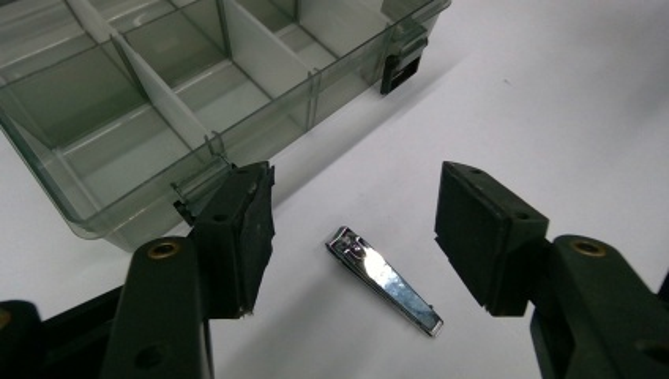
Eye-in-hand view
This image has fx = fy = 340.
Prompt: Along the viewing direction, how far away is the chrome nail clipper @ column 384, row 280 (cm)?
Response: The chrome nail clipper @ column 384, row 280 sits about 14.0 centimetres away.

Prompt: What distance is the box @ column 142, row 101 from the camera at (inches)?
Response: It's roughly 6.5 inches from the lens.

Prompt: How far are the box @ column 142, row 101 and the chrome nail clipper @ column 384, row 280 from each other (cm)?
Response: Roughly 14.1 centimetres.

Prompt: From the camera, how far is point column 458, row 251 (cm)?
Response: Its depth is about 9.1 centimetres.

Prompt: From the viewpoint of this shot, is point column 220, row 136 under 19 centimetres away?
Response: Yes

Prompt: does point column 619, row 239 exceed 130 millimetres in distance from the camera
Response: Yes

